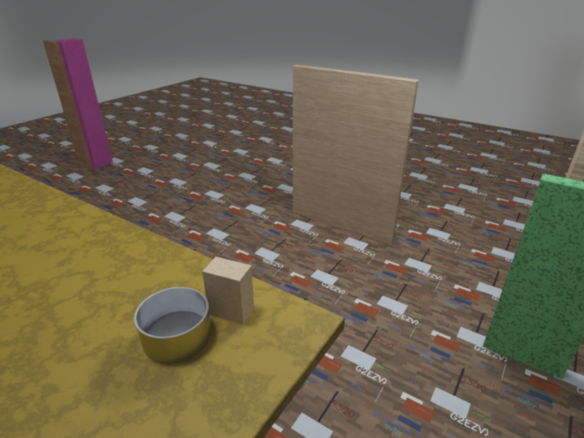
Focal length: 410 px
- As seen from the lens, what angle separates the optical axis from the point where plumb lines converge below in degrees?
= 59
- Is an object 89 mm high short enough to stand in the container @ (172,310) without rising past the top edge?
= No.
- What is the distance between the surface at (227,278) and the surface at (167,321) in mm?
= 142
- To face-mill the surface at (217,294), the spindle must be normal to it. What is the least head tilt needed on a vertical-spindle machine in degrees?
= 90
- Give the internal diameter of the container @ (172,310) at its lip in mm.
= 109
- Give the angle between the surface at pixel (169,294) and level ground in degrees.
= 89
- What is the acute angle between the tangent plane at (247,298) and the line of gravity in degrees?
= 0
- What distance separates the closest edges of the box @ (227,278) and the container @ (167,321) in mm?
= 9
